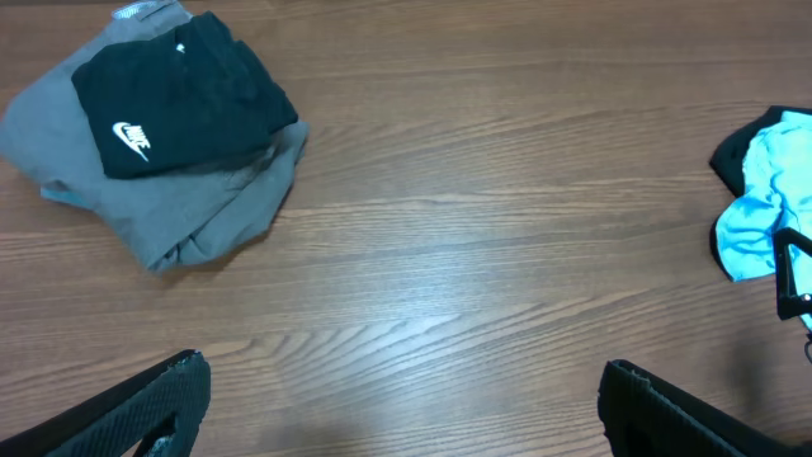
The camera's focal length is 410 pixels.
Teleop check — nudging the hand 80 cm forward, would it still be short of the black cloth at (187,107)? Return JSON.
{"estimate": false}
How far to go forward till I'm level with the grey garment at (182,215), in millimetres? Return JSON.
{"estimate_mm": 323}
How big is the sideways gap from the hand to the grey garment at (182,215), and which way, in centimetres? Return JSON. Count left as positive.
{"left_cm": 23.8}
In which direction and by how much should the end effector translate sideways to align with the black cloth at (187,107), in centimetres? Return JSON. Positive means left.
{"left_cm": 23.2}
